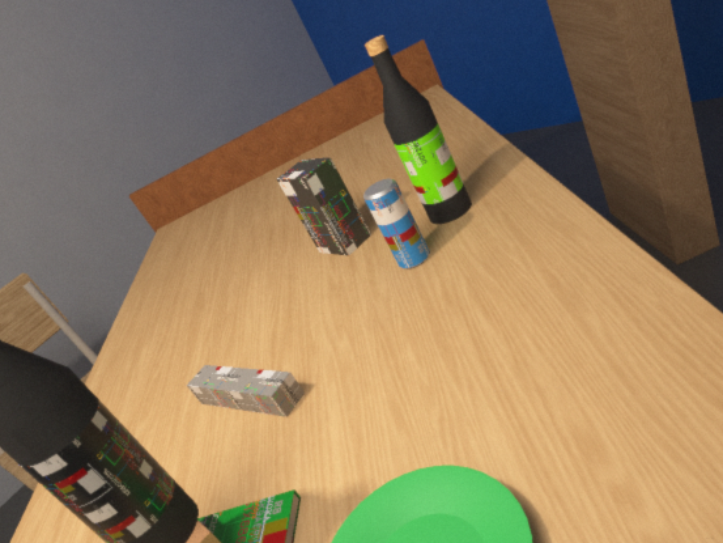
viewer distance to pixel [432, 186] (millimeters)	971
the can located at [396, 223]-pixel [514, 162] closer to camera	can located at [396, 223]
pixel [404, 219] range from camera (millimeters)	894
